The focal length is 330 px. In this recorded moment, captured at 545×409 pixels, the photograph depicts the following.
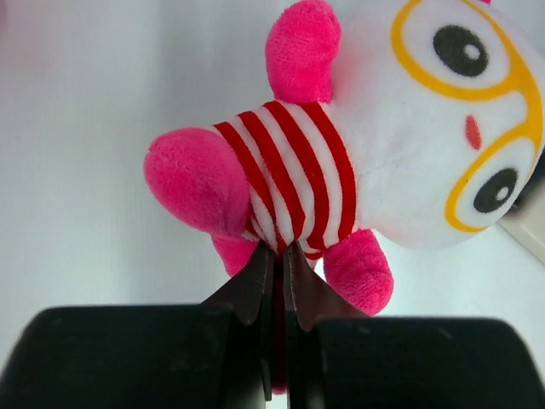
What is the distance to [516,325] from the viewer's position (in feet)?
1.002

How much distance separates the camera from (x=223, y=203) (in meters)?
0.113

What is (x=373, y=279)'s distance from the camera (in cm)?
13.7

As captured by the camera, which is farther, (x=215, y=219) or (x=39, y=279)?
(x=39, y=279)

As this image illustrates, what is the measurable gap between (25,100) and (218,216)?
19.4 centimetres

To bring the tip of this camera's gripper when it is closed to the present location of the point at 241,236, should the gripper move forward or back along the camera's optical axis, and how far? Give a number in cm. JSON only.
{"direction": "back", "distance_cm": 2.1}

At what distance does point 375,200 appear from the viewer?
0.131 meters

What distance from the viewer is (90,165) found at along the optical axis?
9.07 inches

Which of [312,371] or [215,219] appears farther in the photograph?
[215,219]

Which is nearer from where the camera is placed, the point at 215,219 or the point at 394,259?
the point at 215,219

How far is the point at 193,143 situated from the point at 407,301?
24.4 cm

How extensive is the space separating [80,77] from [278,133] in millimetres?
175

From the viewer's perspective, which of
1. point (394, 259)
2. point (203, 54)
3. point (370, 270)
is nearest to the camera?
point (370, 270)

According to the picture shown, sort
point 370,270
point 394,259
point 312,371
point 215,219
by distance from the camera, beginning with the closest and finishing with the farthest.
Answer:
point 312,371 < point 215,219 < point 370,270 < point 394,259

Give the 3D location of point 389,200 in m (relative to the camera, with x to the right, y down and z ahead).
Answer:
(0.044, -0.002, 0.131)

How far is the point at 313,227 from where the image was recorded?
0.129 m

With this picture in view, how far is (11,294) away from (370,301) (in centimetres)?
24.8

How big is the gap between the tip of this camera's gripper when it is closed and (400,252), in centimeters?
16.5

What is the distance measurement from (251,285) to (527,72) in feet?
0.416

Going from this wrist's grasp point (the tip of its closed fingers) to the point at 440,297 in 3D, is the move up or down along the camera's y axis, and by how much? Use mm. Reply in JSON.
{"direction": "down", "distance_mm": 62}

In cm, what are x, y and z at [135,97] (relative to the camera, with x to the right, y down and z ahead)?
(-9.8, -7.4, 22.9)

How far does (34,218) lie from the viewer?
22.9 cm

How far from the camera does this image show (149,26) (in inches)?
8.82

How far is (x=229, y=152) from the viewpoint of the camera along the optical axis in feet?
0.386

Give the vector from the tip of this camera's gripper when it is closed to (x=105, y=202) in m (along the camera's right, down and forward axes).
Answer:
(-0.123, -0.021, 0.086)

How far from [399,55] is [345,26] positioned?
1.04 inches

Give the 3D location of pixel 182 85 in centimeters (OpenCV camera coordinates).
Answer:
(-6.6, -8.4, 23.3)
